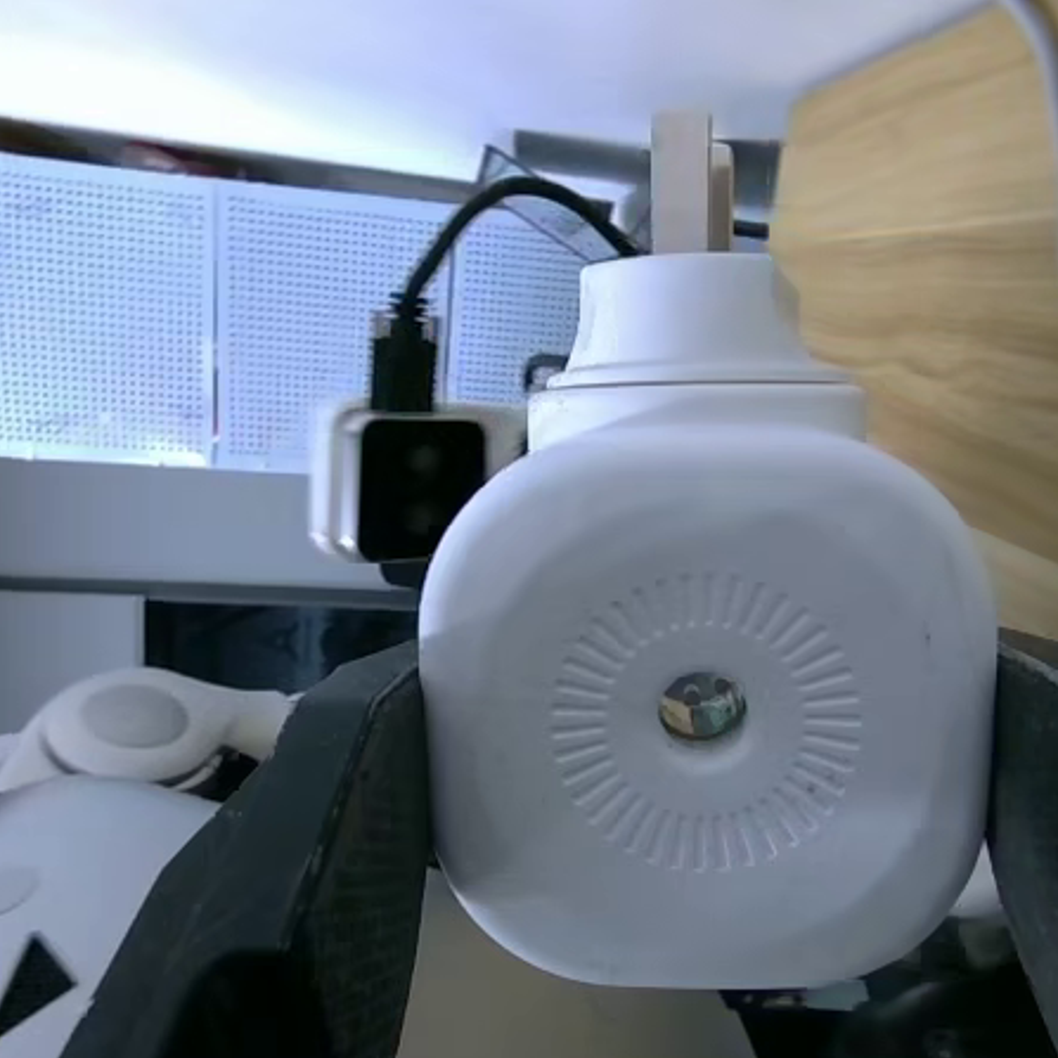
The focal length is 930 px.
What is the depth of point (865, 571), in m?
0.09
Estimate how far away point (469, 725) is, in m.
0.09
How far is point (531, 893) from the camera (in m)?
0.09
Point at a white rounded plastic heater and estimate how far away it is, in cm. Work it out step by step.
Location: (708, 621)
Edges: (707, 256), (707, 985)
Span in the image = 985 - 256 = 729 px
True span ≈ 7.4 cm
Distance = focal length · true span / span in the image = 930 · 7.4 / 729 = 9.4 cm
